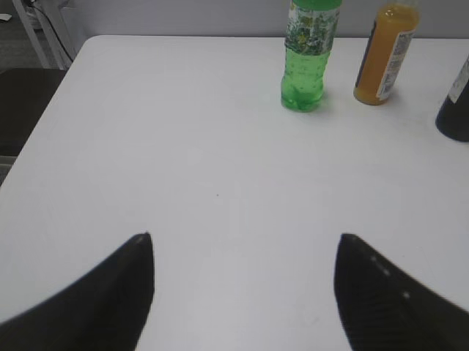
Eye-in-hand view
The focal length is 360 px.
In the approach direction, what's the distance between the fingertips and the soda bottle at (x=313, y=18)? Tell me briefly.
About 31.4 centimeters along the axis.

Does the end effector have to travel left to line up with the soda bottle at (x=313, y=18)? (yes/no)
no

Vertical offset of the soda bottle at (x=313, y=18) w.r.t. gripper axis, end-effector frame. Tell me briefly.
Around 8.2 centimeters up, I think.

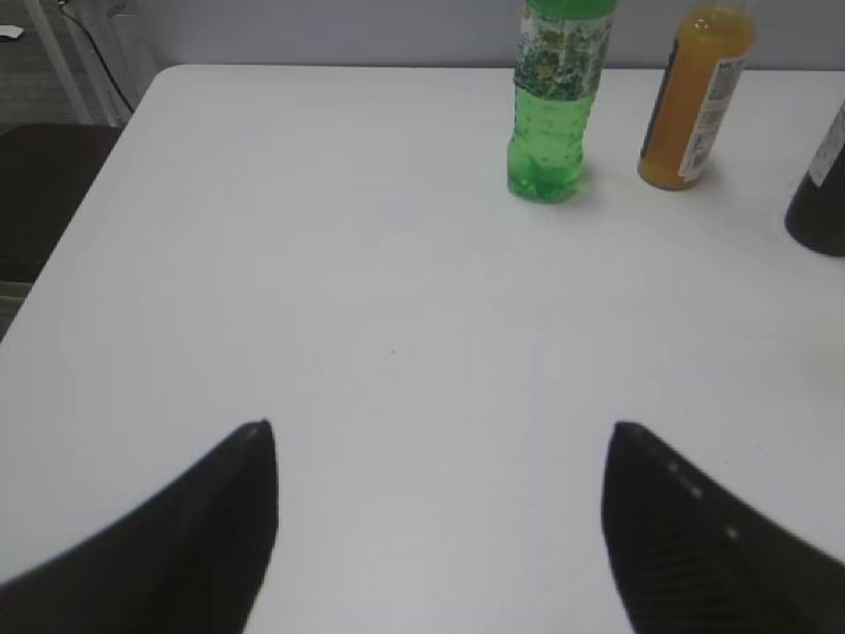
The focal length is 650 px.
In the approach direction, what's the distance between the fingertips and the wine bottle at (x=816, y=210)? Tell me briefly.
About 33.7 centimeters along the axis.

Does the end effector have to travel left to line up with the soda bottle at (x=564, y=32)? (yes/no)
no

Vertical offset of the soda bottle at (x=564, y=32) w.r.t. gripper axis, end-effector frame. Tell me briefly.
Around 8.2 centimeters up, I think.

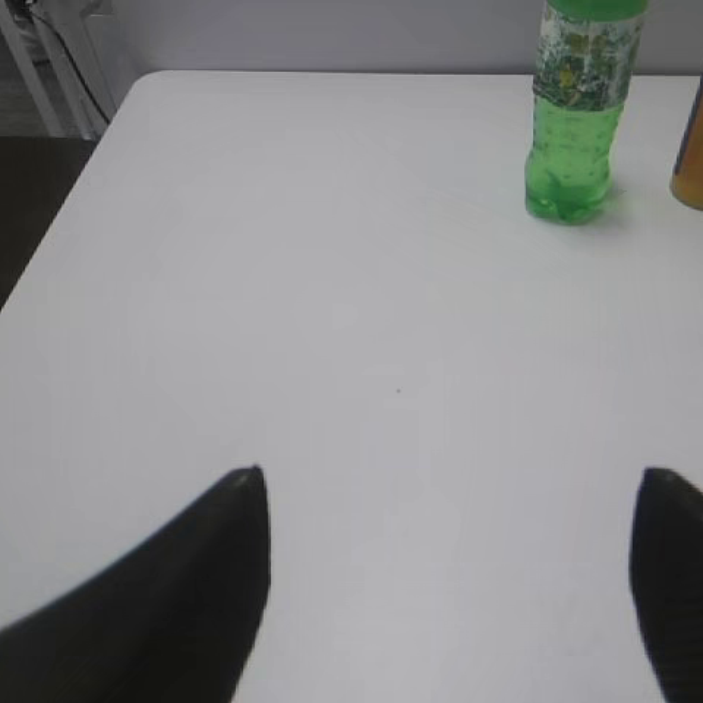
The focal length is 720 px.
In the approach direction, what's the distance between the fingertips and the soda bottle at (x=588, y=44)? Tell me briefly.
About 31.6 centimeters along the axis.

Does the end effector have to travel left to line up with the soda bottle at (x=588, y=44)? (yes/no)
no

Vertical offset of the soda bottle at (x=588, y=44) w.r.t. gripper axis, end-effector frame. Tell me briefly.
Around 7.8 centimeters up, I think.

